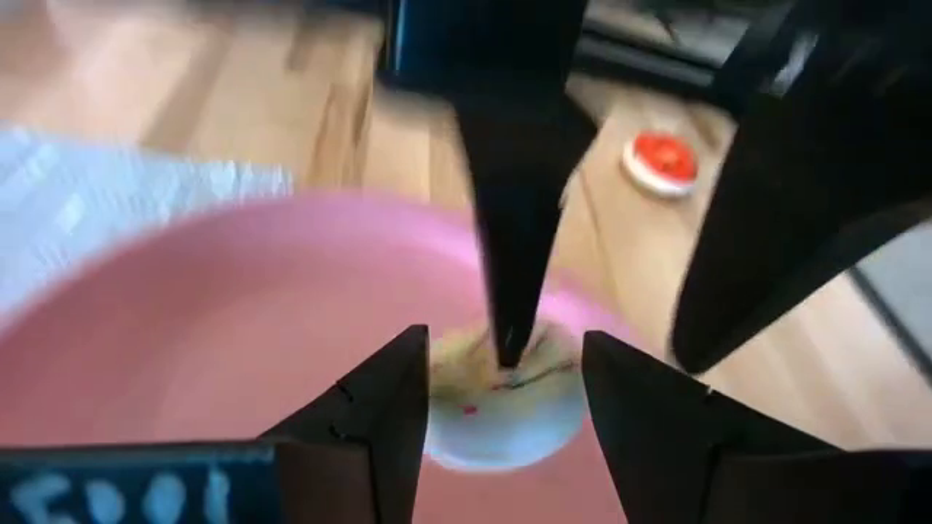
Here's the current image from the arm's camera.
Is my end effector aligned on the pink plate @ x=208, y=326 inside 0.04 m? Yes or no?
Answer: No.
